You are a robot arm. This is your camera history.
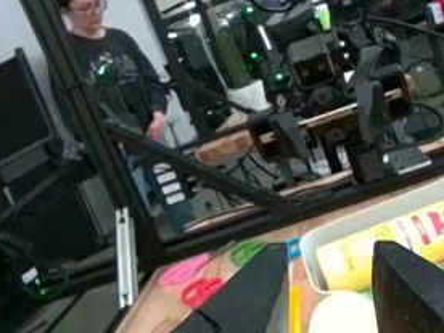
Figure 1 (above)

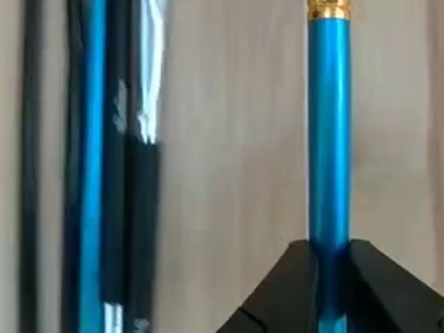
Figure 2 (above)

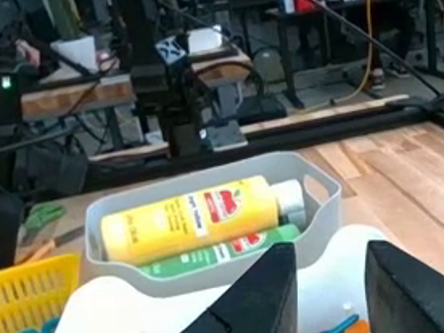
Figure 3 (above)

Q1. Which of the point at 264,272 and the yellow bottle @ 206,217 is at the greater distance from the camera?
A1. The yellow bottle @ 206,217, by depth.

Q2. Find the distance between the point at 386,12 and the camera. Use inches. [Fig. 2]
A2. It's about 5.1 inches away.

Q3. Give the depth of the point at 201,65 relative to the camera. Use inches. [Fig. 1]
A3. Roughly 111.4 inches from the viewpoint.

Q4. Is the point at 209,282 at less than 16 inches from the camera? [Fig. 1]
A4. No.

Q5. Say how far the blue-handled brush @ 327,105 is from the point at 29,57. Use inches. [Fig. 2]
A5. About 3.3 inches, straight-line.

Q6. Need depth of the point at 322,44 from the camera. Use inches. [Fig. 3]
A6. Depth: 178.0 inches.

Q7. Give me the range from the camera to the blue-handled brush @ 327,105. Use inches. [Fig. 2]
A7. It's about 3.9 inches away.

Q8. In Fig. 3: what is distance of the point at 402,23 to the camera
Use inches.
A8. Roughly 165.5 inches.

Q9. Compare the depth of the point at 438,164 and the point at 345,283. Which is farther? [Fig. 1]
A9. The point at 438,164 is the more distant one.

